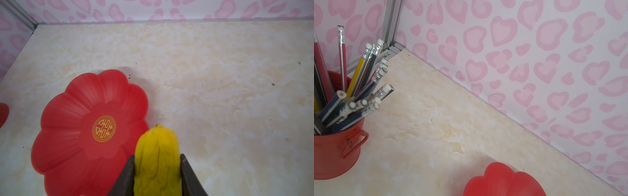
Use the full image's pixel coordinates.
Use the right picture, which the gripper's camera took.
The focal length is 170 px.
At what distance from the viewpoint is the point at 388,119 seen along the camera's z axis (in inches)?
13.19

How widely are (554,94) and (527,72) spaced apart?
4.31 inches

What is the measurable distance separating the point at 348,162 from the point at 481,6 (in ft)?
1.490

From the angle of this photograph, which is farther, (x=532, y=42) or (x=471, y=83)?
(x=471, y=83)

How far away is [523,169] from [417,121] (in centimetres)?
30.6

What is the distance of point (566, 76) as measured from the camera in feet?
1.738

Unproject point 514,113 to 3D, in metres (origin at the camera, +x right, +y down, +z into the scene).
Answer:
(0.149, 0.054, 0.618)

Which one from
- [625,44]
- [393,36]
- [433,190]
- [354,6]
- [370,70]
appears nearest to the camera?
[370,70]

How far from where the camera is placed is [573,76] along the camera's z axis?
1.728 feet

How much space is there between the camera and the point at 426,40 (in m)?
0.546

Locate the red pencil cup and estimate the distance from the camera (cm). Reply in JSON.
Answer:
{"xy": [324, 154], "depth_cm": 17.2}

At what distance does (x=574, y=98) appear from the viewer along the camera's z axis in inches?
21.92

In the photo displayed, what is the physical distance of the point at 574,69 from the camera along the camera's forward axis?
51.8 cm

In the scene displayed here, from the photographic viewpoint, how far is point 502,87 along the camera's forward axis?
579 millimetres

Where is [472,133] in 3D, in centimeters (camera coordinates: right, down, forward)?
(0.2, 9.0, 44.4)

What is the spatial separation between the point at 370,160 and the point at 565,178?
1.795ft

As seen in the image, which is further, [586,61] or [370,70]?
[586,61]

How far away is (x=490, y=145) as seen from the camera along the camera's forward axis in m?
0.449
